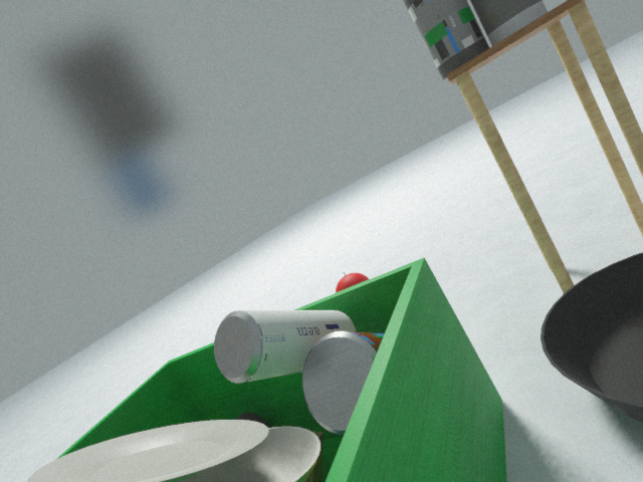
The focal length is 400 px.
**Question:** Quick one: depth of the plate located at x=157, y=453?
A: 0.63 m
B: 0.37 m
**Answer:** B

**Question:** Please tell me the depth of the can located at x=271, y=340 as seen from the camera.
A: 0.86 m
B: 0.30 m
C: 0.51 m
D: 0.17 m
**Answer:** B

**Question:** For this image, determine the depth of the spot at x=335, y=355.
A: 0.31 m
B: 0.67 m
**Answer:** A

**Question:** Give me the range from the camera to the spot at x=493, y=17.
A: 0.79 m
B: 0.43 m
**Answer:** B

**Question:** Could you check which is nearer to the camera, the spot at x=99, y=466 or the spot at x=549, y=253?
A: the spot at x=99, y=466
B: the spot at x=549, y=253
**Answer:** A

